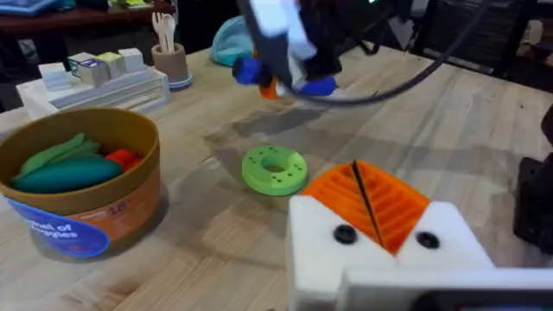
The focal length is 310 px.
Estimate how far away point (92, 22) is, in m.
1.255
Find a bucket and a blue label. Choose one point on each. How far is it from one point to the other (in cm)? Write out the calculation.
Bucket: pixel (89, 220), depth ≈ 26.6 cm
Blue label: pixel (73, 238), depth ≈ 27.6 cm
Difference in the image plane ≈ 2.6 cm
Depth difference = 27.6 - 26.6 = 1.0 cm
Straight-line distance = √(difference in the image plane² + depth difference²) = √(2.6² + 1.0²) = 2.8 cm
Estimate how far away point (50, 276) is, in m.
0.291
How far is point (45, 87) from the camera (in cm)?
45.9
